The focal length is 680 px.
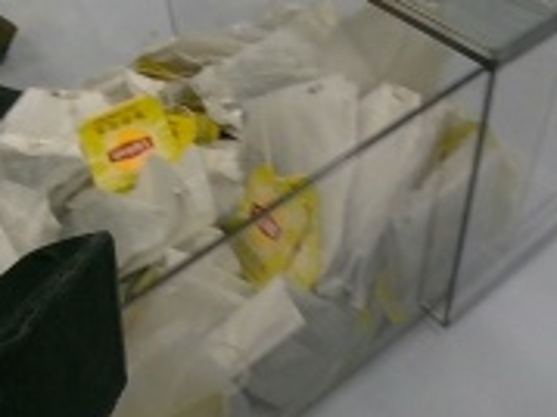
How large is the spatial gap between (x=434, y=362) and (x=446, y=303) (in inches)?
0.80

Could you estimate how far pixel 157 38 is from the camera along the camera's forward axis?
27.7cm

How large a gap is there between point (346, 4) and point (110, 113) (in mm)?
84

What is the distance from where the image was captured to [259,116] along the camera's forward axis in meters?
0.21

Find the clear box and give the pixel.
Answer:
[418,94]

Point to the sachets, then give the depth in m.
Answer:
(203, 203), 0.185 m

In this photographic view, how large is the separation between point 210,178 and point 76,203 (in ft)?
0.14

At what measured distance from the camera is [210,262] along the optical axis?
139mm

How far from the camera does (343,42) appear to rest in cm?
20.5

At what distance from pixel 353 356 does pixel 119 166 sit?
0.313ft

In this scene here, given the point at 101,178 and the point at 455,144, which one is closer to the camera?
the point at 455,144

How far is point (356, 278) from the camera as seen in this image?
0.635 feet

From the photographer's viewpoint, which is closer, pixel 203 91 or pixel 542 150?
pixel 542 150

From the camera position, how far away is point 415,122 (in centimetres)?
15.4

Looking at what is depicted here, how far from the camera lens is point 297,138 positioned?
0.665 feet

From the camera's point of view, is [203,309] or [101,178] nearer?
[203,309]

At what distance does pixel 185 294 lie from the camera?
14.3 centimetres

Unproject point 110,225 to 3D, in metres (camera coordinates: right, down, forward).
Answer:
(-0.046, 0.005, 0.192)

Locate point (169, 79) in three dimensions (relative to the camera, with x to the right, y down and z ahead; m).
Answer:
(-0.038, -0.046, 0.247)
